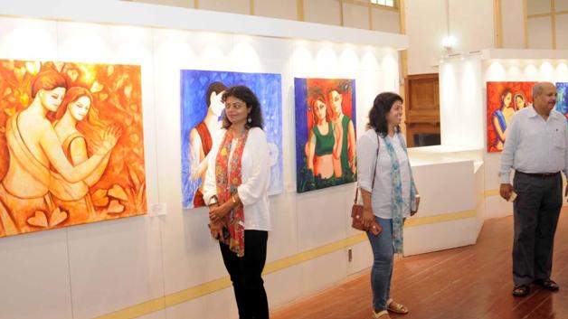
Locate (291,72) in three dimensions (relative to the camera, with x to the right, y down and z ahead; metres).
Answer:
(0.08, -0.85, 6.13)

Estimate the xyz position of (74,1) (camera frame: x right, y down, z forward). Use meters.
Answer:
(-1.39, -1.05, 4.16)

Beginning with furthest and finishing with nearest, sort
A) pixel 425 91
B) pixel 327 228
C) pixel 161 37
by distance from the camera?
1. pixel 425 91
2. pixel 327 228
3. pixel 161 37

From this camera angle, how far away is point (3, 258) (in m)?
3.97

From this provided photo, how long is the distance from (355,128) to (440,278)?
1.87 m

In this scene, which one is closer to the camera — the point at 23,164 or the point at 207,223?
the point at 23,164

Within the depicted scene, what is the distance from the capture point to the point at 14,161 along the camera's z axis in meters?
3.96

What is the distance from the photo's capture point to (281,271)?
6.06 metres

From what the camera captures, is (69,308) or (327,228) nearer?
(69,308)

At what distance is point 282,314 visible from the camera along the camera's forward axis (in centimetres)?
580

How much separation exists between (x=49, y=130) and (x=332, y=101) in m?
3.29

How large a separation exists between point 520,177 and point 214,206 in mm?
2974

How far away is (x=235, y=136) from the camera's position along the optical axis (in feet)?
15.1

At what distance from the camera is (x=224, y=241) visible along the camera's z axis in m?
4.57

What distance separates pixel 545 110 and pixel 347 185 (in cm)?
224

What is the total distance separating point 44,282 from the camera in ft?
13.6

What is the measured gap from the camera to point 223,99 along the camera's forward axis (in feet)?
15.0

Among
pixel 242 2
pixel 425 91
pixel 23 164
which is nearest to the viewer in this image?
pixel 23 164

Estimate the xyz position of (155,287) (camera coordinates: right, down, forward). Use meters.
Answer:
(-1.01, 1.00, 4.89)

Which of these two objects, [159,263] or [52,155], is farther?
[159,263]

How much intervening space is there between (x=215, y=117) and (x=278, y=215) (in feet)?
4.17

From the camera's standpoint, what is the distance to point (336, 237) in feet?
22.4

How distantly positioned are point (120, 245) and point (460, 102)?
7.54m
